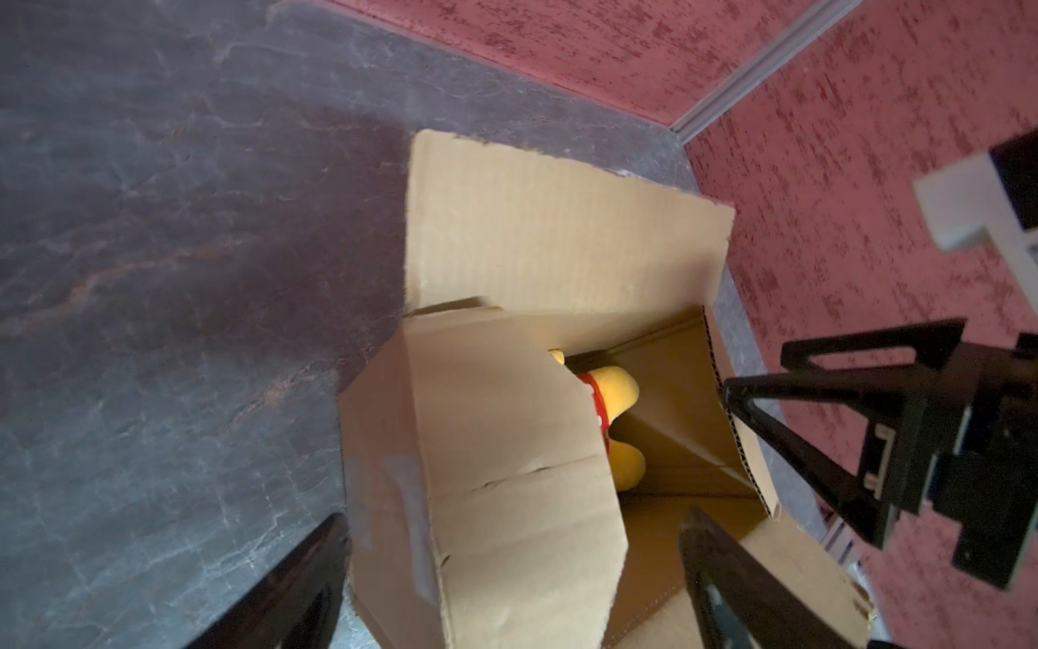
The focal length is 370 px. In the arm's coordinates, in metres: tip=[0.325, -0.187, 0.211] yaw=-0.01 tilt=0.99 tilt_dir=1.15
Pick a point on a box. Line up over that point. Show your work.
Box: pixel (503, 550)
Spot straight below the gripper: (460, 525)
Gap right in the picture: about 0.014 m
Gap up in the picture: about -0.008 m
Picture right, in the arm's axes = (cos(yaw), sin(yaw)) = (cos(-0.01), sin(-0.01)) = (1.000, -0.010)
Picture up, in the arm's axes = (-sin(yaw), cos(yaw)) = (0.010, 1.000)
Move = gap right * picture right + gap up * picture up = 0.014 * (1.000, -0.010) + (-0.008) * (0.010, 1.000) = (0.014, -0.008) m
New position = tip + move = (0.325, -0.187) + (0.014, -0.008) = (0.339, -0.195) m
Length of the move = sqrt(0.014^2 + (-0.008)^2) = 0.016 m
Lined up to begin with (within 0.02 m)? 0.016 < 0.02, so yes
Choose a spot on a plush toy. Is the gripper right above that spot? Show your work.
Plush toy: pixel (611, 384)
Spot straight below the gripper: (460, 525)
Gap right in the picture: about 0.171 m
Gap up in the picture: about 0.084 m
Picture right, in the arm's axes = (cos(yaw), sin(yaw)) = (cos(-0.01), sin(-0.01)) = (1.000, -0.010)
Picture up, in the arm's axes = (-sin(yaw), cos(yaw)) = (0.010, 1.000)
Move = gap right * picture right + gap up * picture up = 0.171 * (1.000, -0.010) + 0.084 * (0.010, 1.000) = (0.172, 0.082) m
New position = tip + move = (0.325, -0.187) + (0.172, 0.082) = (0.497, -0.105) m
Length of the move = sqrt(0.172^2 + 0.082^2) = 0.191 m
Lined up (within 0.02 m)? 0.191 >= 0.02, so no
